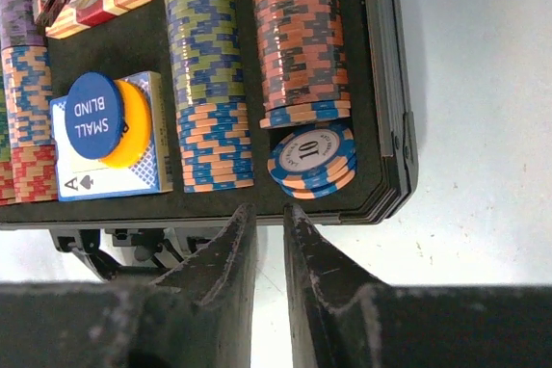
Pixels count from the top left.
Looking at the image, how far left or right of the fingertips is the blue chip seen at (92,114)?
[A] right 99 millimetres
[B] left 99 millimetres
B
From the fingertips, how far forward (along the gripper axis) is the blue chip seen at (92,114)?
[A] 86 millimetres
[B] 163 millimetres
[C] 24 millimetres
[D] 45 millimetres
A
